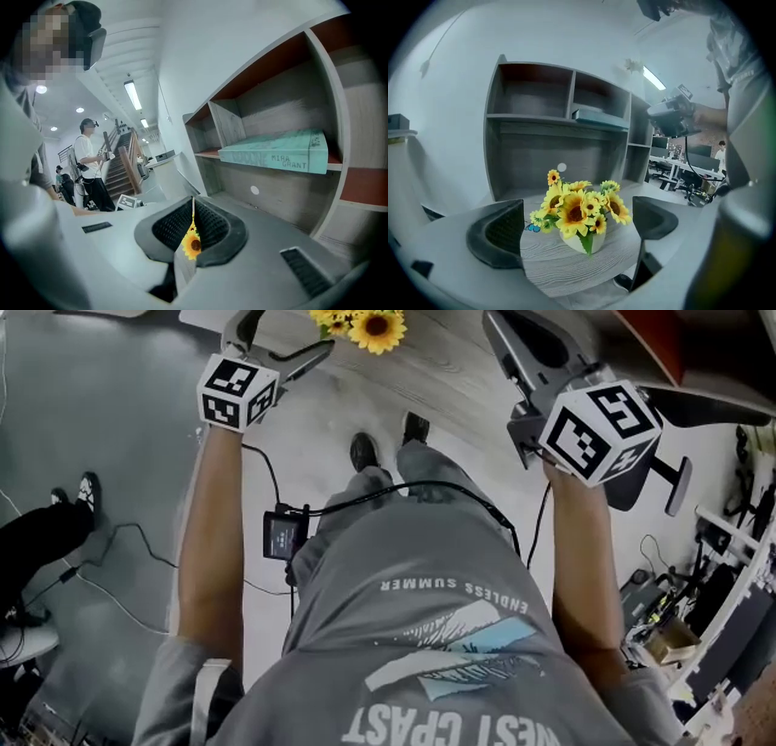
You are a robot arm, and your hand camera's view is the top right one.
Along the camera's viewing axis, pixel column 559, row 171 is 49.1 centimetres out.
